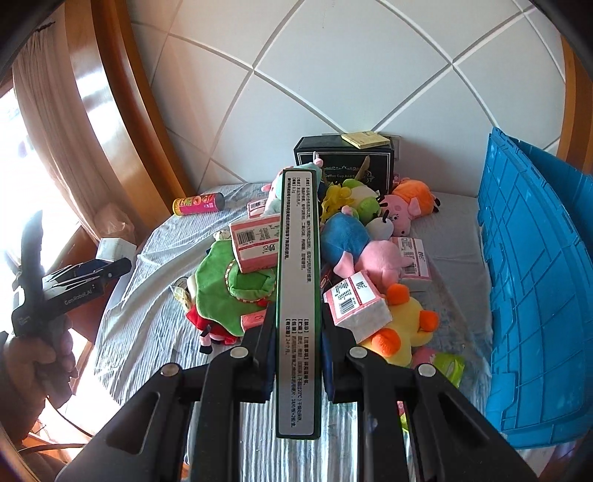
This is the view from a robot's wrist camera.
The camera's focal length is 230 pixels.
The camera's distance to the spot at (129, 250) comes out to 9 inches.
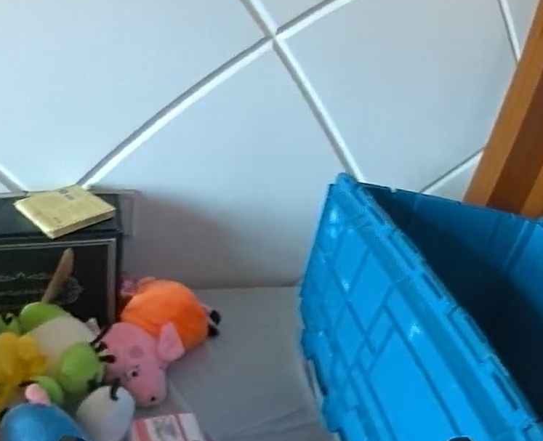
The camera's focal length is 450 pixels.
The camera's distance to the spot at (262, 274) comes out to 33 inches.
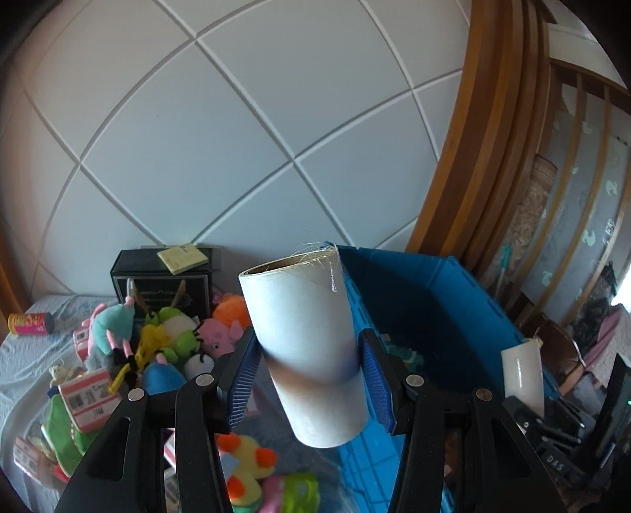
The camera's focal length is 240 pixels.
The camera's distance to the spot at (464, 215) comes out to 27 inches.
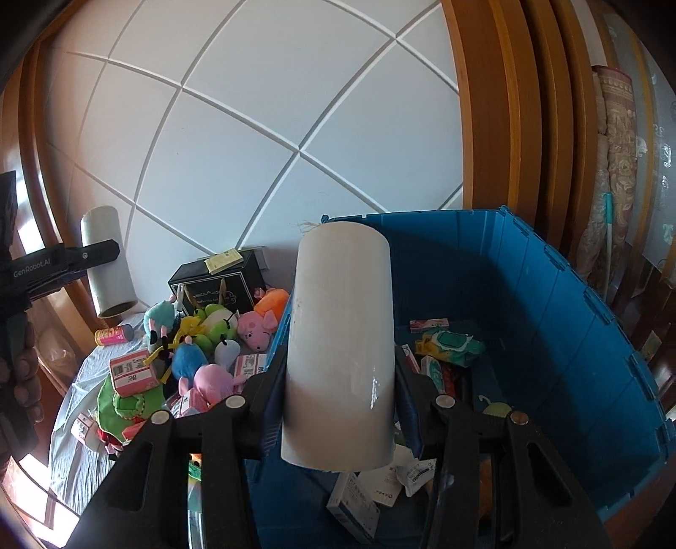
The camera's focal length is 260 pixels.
The camera's distance to the spot at (338, 505) comes out to 9 inches.
